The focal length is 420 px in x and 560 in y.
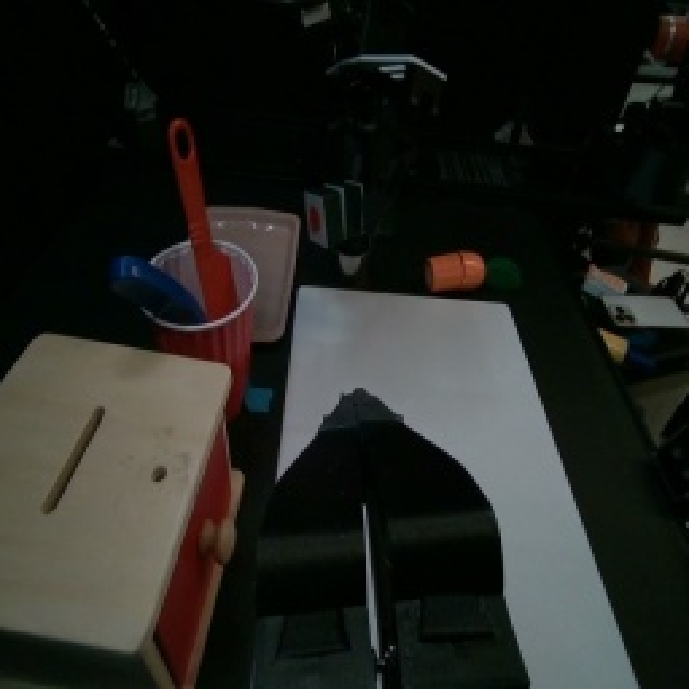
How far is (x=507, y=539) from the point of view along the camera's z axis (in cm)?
33.8

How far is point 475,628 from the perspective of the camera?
70 mm

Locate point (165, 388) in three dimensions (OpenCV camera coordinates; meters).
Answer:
(-0.118, 0.021, 0.268)

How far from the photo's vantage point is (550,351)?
0.487m

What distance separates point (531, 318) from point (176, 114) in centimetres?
78.3

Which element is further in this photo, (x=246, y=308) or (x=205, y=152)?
(x=205, y=152)

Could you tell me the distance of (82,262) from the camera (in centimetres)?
55.8

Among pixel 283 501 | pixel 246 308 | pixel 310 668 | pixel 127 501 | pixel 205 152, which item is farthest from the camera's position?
pixel 205 152

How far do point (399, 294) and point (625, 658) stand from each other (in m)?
0.355

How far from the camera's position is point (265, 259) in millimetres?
576

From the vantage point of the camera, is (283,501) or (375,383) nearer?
(283,501)

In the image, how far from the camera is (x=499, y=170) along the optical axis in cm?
84.9

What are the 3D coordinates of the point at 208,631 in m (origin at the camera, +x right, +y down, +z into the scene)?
(-0.096, 0.149, 0.286)

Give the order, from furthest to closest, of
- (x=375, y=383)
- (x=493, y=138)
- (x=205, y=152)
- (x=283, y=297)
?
(x=493, y=138)
(x=205, y=152)
(x=283, y=297)
(x=375, y=383)

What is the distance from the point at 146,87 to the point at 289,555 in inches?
38.86

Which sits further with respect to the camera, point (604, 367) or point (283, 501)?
point (604, 367)

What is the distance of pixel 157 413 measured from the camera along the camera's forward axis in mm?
257

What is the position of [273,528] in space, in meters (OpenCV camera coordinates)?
(-0.015, 0.028, 0.085)

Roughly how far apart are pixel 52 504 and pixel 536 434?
0.393 m

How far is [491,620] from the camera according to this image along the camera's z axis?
0.070 meters

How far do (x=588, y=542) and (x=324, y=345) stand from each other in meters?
0.288

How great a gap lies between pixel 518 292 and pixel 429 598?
0.542m

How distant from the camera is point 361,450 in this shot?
116 millimetres
